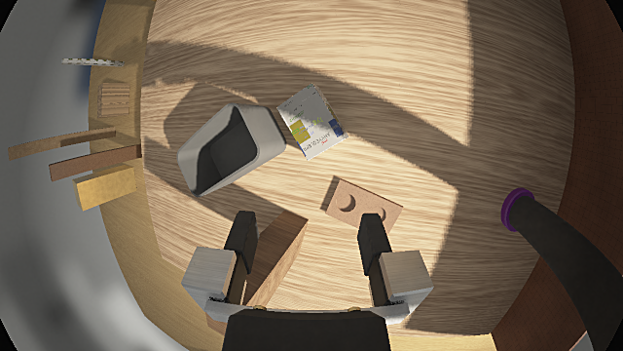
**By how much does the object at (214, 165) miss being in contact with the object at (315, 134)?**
1.1 inches

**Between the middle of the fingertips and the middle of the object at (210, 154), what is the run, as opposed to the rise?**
8.7 inches

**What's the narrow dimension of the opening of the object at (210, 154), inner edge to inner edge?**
3.7 inches

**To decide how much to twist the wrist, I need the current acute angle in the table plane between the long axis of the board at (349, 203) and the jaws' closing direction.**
19 deg

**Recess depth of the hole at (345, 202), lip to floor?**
0.3 inches

